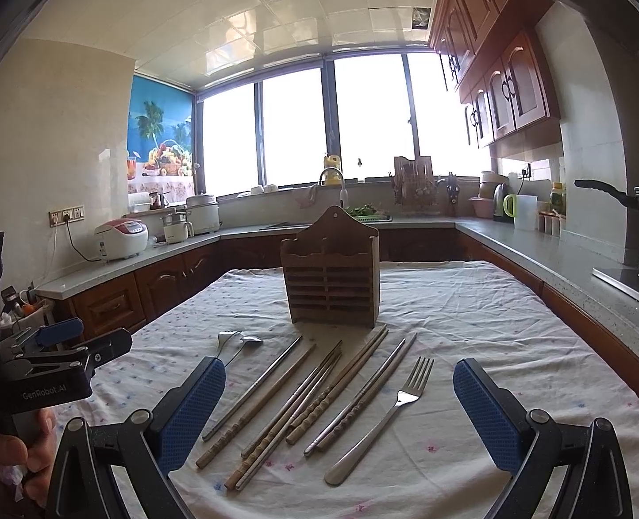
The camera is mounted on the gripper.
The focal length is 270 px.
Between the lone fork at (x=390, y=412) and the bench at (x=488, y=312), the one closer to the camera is the lone fork.
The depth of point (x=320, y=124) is 2107 mm.
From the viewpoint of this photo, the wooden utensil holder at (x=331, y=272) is 409 mm away.
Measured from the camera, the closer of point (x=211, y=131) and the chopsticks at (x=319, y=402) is the chopsticks at (x=319, y=402).
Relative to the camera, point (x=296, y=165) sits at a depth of 2240 mm.
